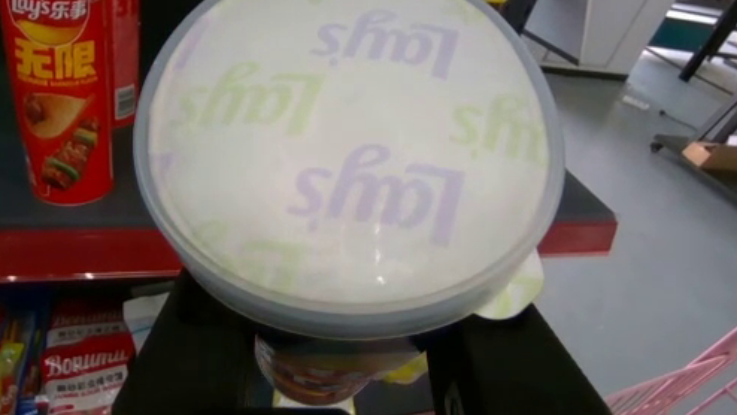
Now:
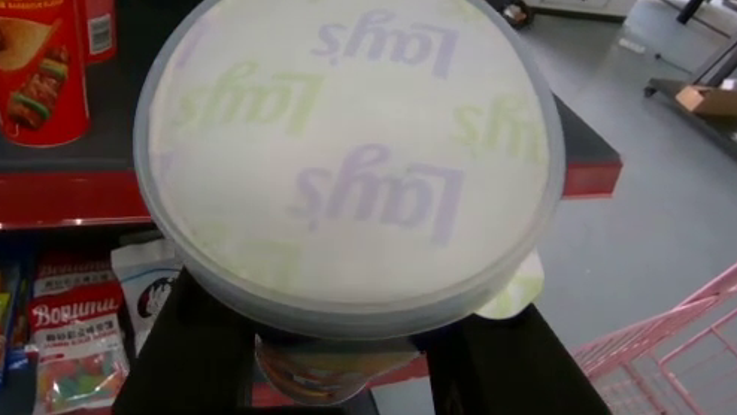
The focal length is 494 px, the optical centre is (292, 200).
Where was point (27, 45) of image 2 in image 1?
[63, 116]
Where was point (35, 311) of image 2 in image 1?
[47, 361]
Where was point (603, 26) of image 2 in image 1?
[606, 83]
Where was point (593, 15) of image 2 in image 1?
[595, 73]
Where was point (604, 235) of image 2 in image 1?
[617, 290]
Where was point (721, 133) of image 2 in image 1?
[731, 189]
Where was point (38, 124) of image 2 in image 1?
[67, 185]
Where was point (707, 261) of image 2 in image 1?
[726, 320]
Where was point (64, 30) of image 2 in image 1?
[97, 103]
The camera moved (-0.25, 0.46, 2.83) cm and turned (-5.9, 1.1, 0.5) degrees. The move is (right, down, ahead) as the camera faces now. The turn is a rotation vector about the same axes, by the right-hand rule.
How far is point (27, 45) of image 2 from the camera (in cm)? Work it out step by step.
Same point in image 1: (63, 116)
Lens distortion: small
With the camera's turn undone = (63, 116) rotated by (5.9, -1.1, -0.5) degrees = (45, 64)
Shift in y = 64 − 45 = 19 px
Pixels from centre = 64 − 200 = -136 px
Depth = (focal length × move down − pixels from centre × move ahead) ÷ shift = (494 × 0.46 − (-136) × 2.83) ÷ 19 = (227.24 − (-384.88)) ÷ 19 = 612.12 ÷ 19 = 32.2 cm
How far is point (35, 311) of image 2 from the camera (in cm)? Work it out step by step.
Same point in image 1: (47, 361)
Lens distortion: small
With the camera's turn undone = (47, 361) rotated by (5.9, -1.1, -0.5) degrees = (43, 310)
Shift in x = 43 − 35 = 8 px, too small to triangulate
Depth by eye ≈ 68.8 cm
